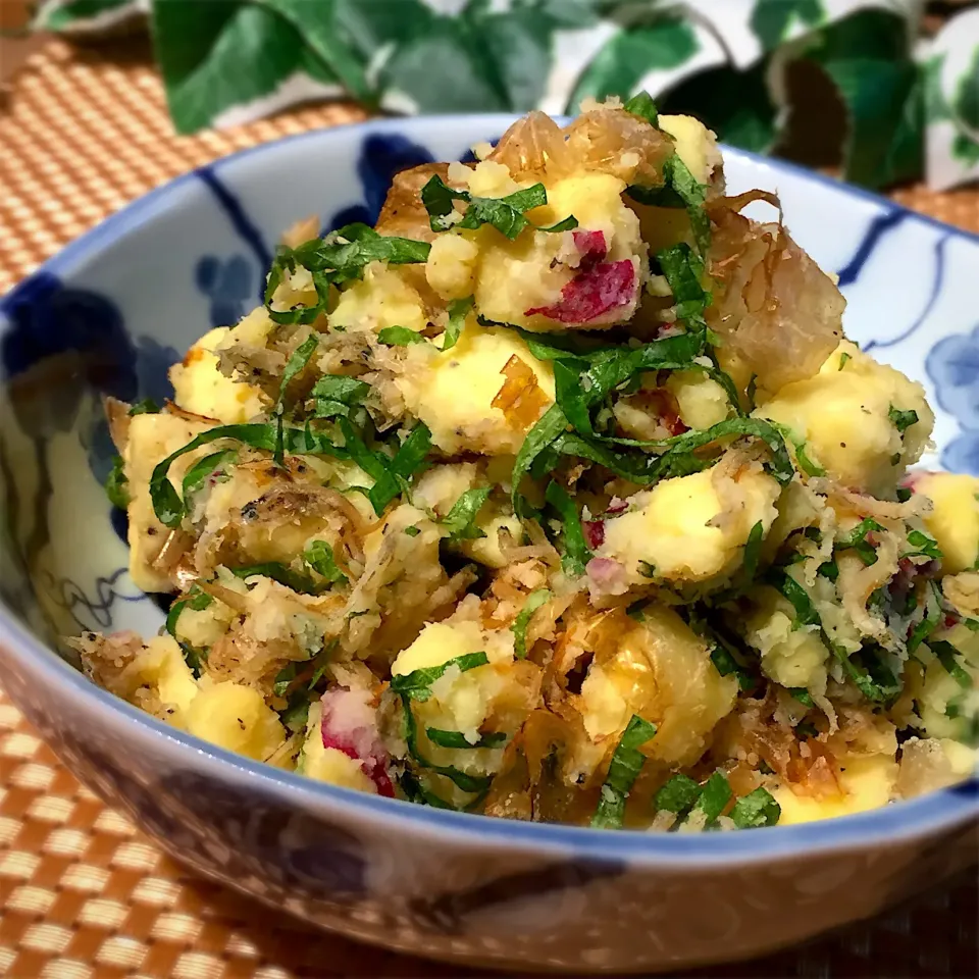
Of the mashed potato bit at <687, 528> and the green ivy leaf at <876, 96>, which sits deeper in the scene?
The green ivy leaf.
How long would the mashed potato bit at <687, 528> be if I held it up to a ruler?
About 2.3 cm.
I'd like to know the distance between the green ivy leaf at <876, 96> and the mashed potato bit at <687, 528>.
About 21.7 cm.
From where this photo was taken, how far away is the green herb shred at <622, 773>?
About 20.9 cm.
